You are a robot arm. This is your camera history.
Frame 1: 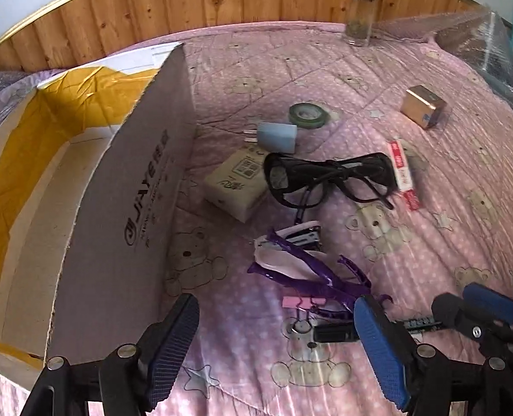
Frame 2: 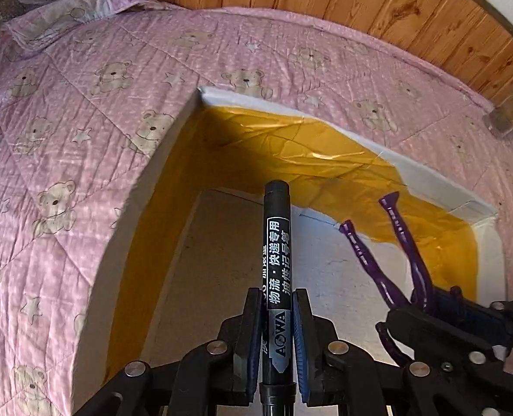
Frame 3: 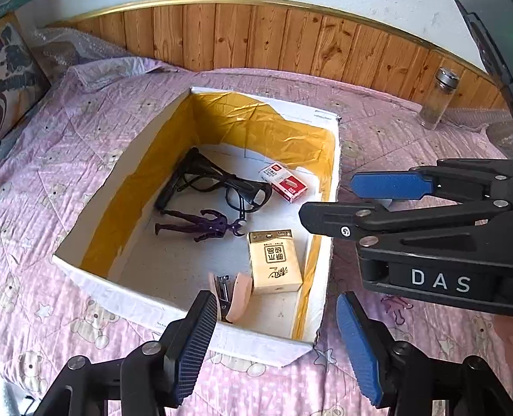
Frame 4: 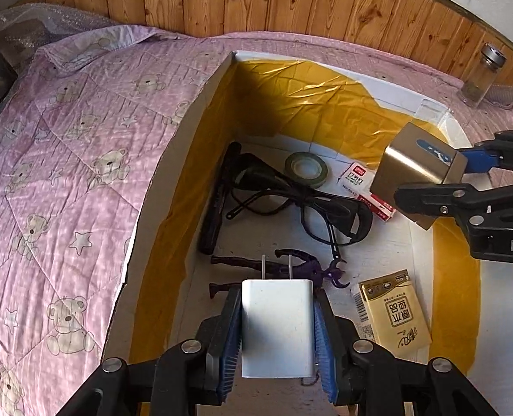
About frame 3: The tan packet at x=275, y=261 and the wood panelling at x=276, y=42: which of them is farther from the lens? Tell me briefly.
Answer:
My answer is the wood panelling.
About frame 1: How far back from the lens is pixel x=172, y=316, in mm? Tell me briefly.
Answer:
Maybe 91 mm.
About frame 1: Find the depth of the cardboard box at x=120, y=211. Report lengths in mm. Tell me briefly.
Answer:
Maybe 152 mm.
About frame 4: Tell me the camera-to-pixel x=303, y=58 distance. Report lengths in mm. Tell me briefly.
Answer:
It's 472 mm away.
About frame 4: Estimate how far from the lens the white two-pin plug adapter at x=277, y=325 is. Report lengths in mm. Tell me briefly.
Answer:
It's 94 mm away.
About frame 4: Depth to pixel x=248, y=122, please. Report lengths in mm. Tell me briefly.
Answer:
Around 288 mm.
